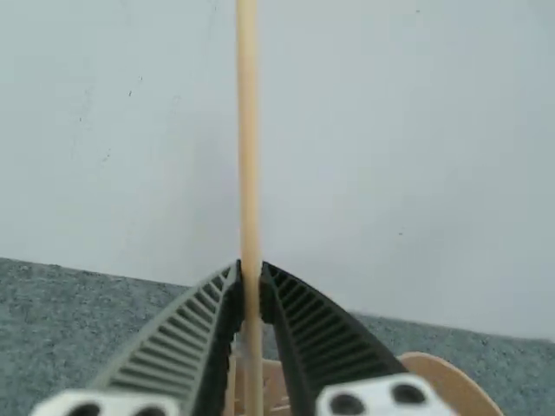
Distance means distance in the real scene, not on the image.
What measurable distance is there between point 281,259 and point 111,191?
157 mm

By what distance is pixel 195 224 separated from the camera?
1.029 feet

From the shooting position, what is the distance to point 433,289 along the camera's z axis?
1.433ft

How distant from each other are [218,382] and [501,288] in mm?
460

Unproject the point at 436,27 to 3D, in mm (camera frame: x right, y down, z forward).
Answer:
(97, -110, 237)

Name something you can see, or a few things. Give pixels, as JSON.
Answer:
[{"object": "single wooden chopstick", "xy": [247, 130]}]

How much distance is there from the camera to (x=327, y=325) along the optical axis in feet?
0.310

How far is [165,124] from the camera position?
0.250m

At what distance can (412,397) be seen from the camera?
72 mm

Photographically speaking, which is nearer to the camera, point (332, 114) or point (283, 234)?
point (332, 114)

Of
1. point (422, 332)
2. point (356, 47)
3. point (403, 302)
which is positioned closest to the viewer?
point (356, 47)

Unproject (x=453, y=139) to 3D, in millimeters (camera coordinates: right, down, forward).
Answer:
(134, -52, 296)

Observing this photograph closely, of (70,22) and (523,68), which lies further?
(523,68)

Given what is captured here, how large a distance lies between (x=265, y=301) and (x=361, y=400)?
0.054 meters

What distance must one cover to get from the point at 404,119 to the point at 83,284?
291 millimetres

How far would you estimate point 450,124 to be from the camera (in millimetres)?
286

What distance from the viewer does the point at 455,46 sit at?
9.73 inches

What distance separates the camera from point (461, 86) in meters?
0.267
